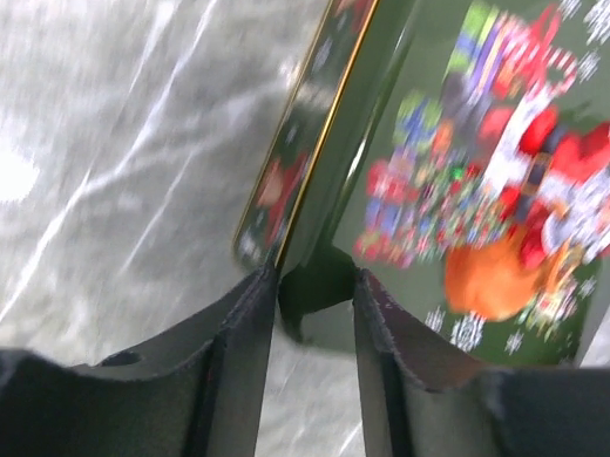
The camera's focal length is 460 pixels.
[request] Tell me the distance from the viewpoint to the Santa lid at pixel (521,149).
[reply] The Santa lid at pixel (521,149) sits about 0.163 m away.
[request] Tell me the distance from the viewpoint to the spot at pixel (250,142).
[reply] The spot at pixel (250,142) sits about 0.192 m away.
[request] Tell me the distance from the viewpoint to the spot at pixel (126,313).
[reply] The spot at pixel (126,313) sits about 0.200 m away.
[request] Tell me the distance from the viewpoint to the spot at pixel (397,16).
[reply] The spot at pixel (397,16) sits about 0.132 m away.
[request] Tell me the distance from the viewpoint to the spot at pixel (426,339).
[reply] The spot at pixel (426,339) sits about 0.087 m away.
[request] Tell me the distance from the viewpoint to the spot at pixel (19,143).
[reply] The spot at pixel (19,143) sits about 0.163 m away.
